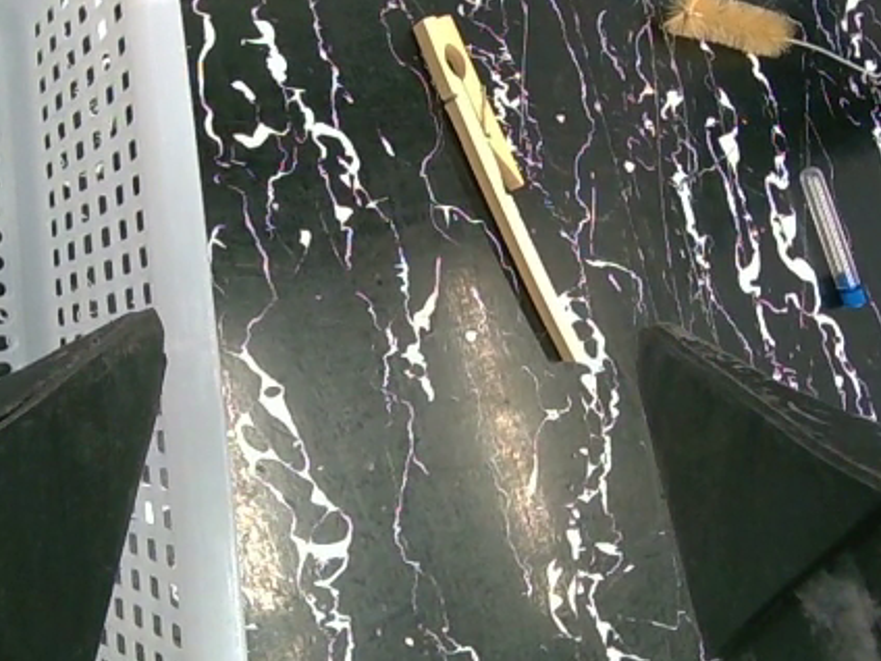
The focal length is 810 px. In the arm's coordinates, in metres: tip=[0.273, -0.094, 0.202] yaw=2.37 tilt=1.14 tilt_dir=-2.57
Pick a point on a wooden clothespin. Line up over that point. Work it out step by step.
Wooden clothespin: pixel (456, 73)
Going straight down, the gripper lands at: (191, 380)
Gap right in the picture ≈ 0.113 m
Gap up in the picture ≈ 0.148 m
Picture right, in the arm's axes = (cos(yaw), sin(yaw)) = (cos(2.37), sin(2.37)) = (-0.717, 0.697)
Picture up, in the arm's axes = (-sin(yaw), cos(yaw)) = (-0.697, -0.717)
Move = gap right × picture right + gap up × picture up = 0.113 × (-0.717, 0.697) + 0.148 × (-0.697, -0.717) = (-0.184, -0.027) m
New position = tip + move = (0.273, -0.094) + (-0.184, -0.027) = (0.089, -0.121) m
Distance to move = √((-0.184)² + (-0.027)²) = 0.186 m
Lined up before the move (within 0.02 m)? 0.186 ≥ 0.02, so no
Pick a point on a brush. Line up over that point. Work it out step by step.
Brush: pixel (705, 15)
Going straight down, the gripper lands at: (191, 380)
Gap right in the picture ≈ 0.267 m
Gap up in the picture ≈ 0.210 m
Picture right, in the arm's axes = (cos(yaw), sin(yaw)) = (cos(2.37), sin(2.37)) = (-0.717, 0.697)
Picture up, in the arm's axes = (-sin(yaw), cos(yaw)) = (-0.697, -0.717)
Move = gap right × picture right + gap up × picture up = 0.267 × (-0.717, 0.697) + 0.210 × (-0.697, -0.717) = (-0.338, 0.036) m
New position = tip + move = (0.273, -0.094) + (-0.338, 0.036) = (-0.065, -0.058) m
Distance to move = √((-0.338)² + 0.036²) = 0.340 m
Lined up before the move (within 0.02 m)? 0.340 ≥ 0.02, so no
